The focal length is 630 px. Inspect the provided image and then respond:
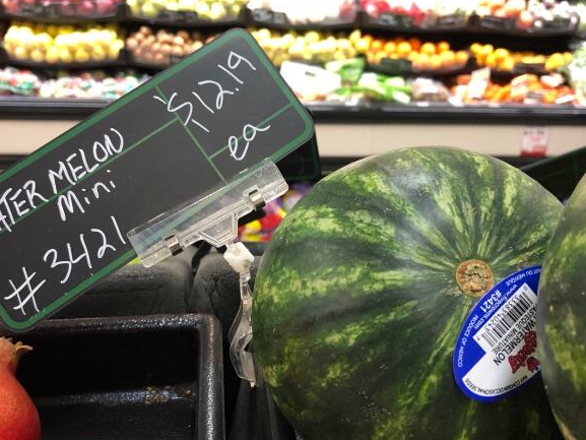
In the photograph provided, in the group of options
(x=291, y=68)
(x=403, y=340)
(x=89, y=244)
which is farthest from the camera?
(x=291, y=68)

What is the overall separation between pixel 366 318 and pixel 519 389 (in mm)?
145

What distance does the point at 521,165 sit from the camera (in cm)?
295

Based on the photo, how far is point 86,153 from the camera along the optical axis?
707 mm

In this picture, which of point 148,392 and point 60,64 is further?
point 60,64

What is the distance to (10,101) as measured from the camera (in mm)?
2695

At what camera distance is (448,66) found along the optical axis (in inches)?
127

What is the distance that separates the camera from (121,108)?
2.33 feet

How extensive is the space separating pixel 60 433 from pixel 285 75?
2.47 m

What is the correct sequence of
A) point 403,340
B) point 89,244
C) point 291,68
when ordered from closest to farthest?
point 403,340
point 89,244
point 291,68

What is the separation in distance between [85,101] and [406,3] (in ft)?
5.26

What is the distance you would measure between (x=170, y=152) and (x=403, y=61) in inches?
104

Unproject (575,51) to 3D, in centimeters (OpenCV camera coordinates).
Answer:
(154, -92, 339)

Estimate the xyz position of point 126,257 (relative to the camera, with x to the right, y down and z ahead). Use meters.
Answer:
(-0.18, 0.04, 0.69)

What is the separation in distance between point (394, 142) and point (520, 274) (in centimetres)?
232

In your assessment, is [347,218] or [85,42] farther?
[85,42]

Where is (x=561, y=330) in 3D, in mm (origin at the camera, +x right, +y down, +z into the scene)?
(169, 70, 391)

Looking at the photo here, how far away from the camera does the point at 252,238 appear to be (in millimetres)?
2546

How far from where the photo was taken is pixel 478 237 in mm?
557

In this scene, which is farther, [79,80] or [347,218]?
[79,80]

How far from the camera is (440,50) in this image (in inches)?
129

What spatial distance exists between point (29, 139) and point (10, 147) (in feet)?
0.29

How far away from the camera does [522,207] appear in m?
0.58
